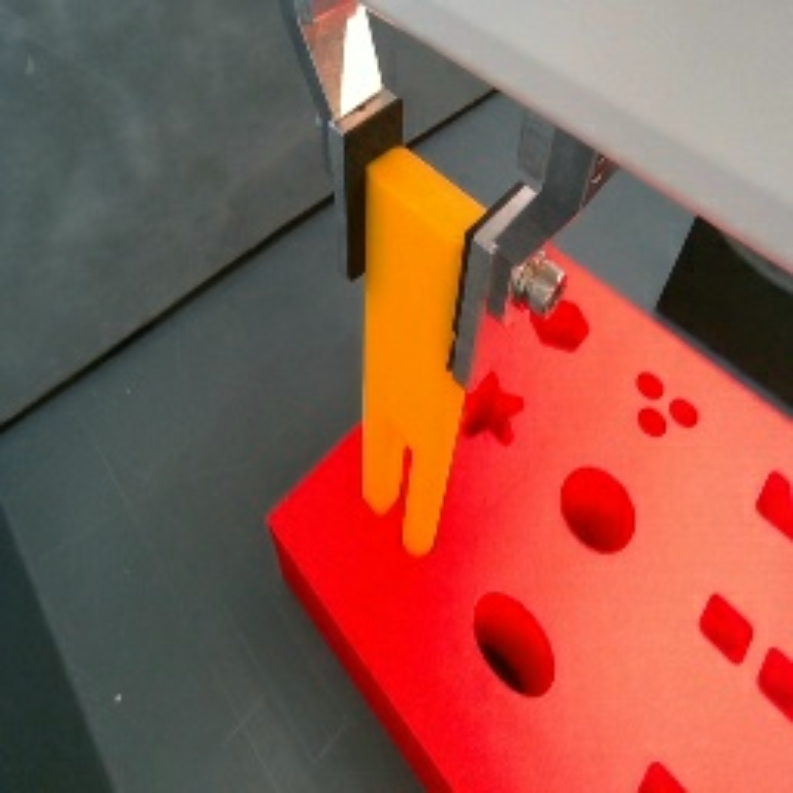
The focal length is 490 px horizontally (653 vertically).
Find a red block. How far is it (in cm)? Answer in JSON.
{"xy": [549, 639], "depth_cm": 20.4}
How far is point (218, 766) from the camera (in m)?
0.225
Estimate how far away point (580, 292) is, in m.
0.306
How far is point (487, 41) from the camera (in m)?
0.074
